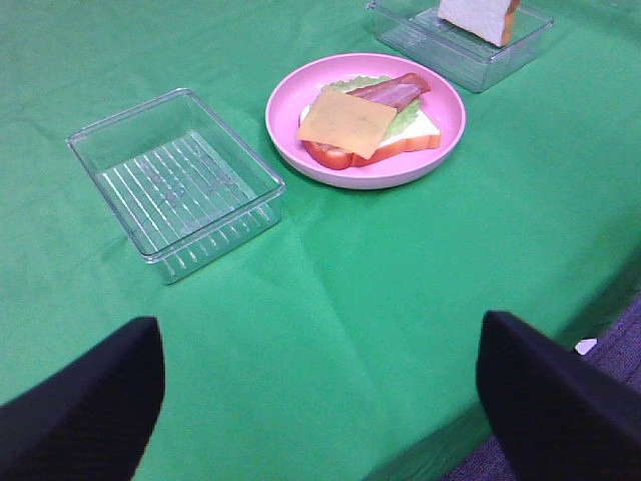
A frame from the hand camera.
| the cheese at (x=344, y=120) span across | 8 centimeters. |
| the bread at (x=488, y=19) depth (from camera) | 64 centimeters. |
